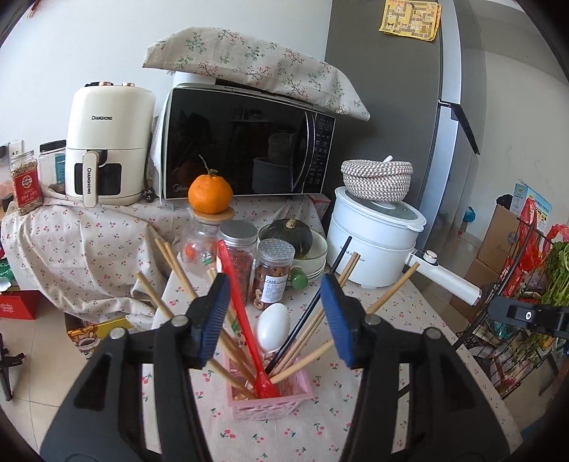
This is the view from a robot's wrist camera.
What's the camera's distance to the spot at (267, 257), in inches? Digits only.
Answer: 12.5
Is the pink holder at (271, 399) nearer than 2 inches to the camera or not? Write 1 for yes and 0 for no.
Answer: 0
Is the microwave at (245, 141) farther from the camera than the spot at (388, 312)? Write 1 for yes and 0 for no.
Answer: 1
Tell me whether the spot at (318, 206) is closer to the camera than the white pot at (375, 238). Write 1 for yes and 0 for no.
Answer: 0
